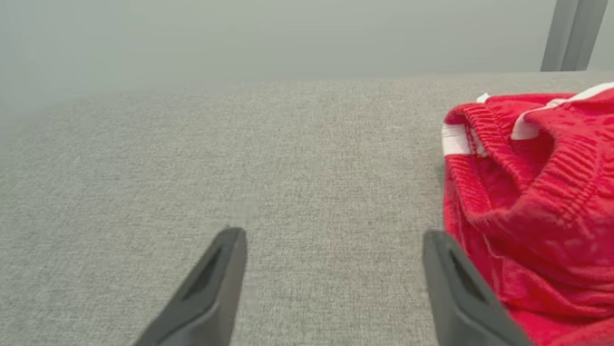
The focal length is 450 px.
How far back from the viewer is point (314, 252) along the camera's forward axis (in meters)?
0.211

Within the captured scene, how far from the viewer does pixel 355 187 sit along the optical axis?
25.0 cm

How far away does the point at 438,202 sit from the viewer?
0.758 feet

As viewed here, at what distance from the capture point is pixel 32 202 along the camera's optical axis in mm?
277

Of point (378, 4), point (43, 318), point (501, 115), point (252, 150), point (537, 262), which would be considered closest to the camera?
point (537, 262)

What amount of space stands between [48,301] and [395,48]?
594 mm

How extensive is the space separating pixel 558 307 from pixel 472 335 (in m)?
0.105

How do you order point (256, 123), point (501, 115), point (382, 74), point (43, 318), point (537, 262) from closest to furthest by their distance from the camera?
point (537, 262)
point (43, 318)
point (501, 115)
point (256, 123)
point (382, 74)

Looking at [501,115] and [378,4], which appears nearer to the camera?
[501,115]

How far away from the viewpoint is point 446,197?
23.0 centimetres

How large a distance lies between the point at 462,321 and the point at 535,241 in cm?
9.4

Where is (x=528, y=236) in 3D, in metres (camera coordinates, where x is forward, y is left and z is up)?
(0.156, -0.080, -0.023)

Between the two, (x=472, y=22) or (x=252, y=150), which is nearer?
(x=252, y=150)

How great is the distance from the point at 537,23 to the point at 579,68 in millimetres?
108

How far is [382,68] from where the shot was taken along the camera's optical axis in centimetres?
69.8

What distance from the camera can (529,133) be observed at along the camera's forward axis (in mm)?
205

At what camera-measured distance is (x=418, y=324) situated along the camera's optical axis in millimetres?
173

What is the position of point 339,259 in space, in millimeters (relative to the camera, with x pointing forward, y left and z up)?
(206, -16, -40)

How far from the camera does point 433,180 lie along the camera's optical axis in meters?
0.248

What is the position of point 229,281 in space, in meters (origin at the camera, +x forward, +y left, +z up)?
(0.089, 0.016, -0.022)

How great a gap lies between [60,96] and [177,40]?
0.798 ft

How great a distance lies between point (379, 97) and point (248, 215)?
0.165m

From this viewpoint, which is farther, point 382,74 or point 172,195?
point 382,74
